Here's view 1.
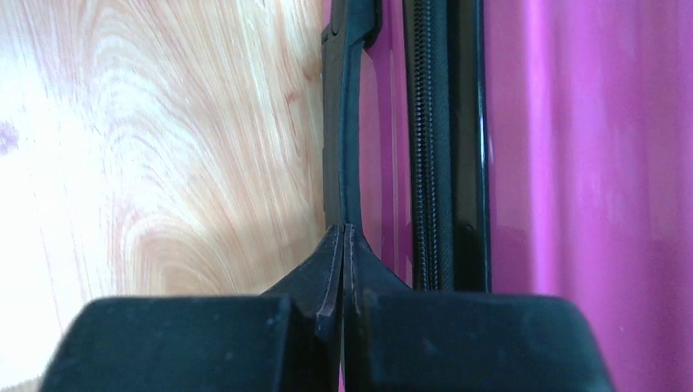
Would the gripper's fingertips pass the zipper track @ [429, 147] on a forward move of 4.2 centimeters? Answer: Yes
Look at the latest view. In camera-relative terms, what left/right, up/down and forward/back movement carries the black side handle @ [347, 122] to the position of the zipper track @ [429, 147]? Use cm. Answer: Right by 3.4 centimeters; down by 1.1 centimeters; back by 0.3 centimeters
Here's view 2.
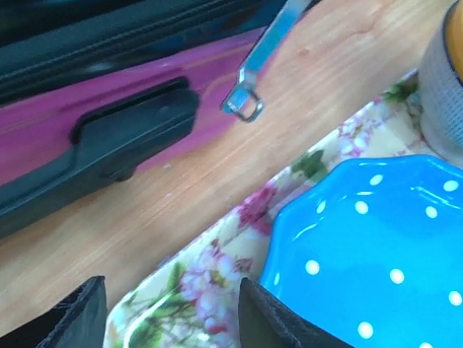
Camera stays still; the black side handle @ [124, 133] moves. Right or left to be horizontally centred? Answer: Right
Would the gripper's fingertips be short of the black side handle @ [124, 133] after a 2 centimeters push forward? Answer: Yes
